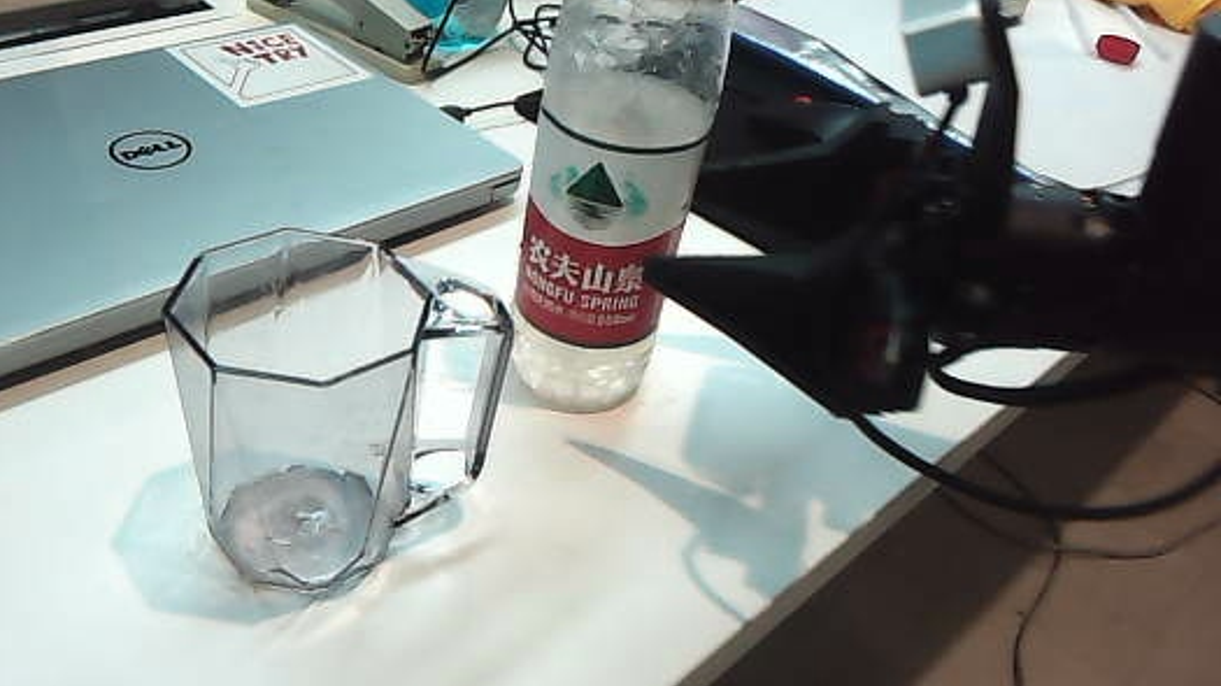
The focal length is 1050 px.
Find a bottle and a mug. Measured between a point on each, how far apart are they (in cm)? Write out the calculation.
Bottle: at (640, 49), depth ≈ 35.7 cm
Mug: at (308, 445), depth ≈ 31.0 cm
Difference across the image ≈ 16.6 cm
Depth difference = 35.7 − 31.0 = 4.7 cm
Distance = √(difference across the image² + depth difference²) = √(16.6² + 4.7²) = 17.3 cm
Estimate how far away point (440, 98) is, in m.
0.671
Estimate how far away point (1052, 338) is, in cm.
35.8
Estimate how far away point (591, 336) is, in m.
0.425
